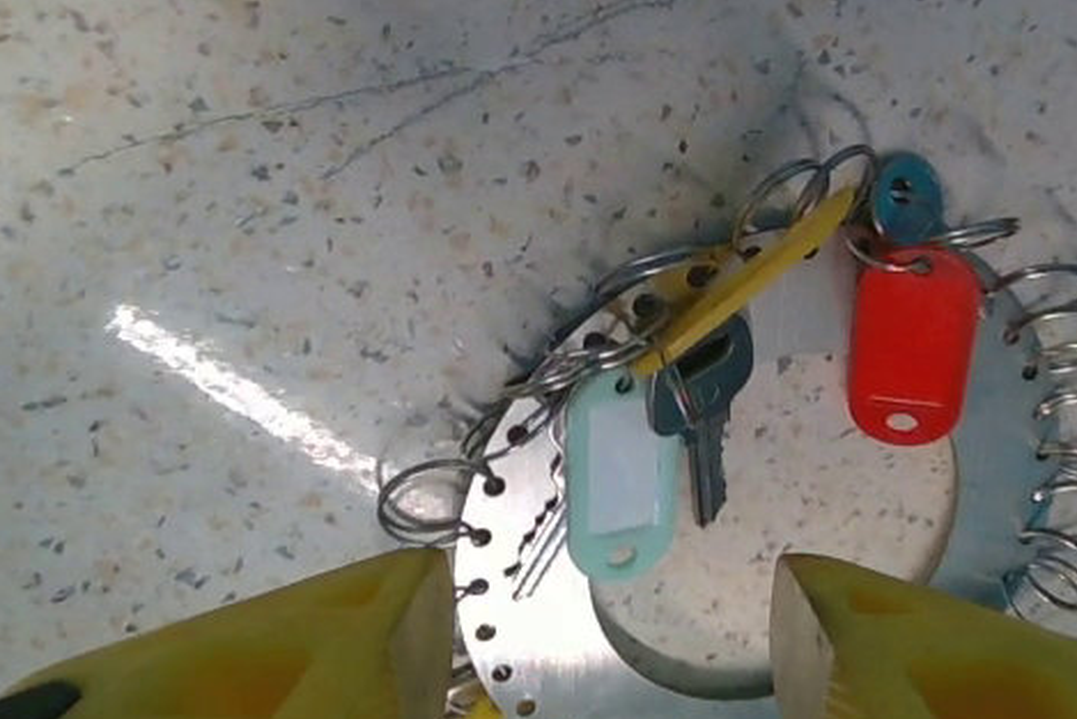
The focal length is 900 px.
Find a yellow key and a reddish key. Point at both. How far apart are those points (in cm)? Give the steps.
Yellow key: at (724, 297), depth ≈ 15.5 cm
Reddish key: at (912, 331), depth ≈ 17.1 cm
Difference in the image plane ≈ 3.9 cm
Depth difference = 17.1 - 15.5 = 1.6 cm
Distance = sqrt(difference in the image plane^2 + depth difference^2) = sqrt(3.9^2 + 1.6^2) = 4.2 cm
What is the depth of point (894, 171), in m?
0.171
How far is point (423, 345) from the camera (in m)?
0.164
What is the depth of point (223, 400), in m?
0.158
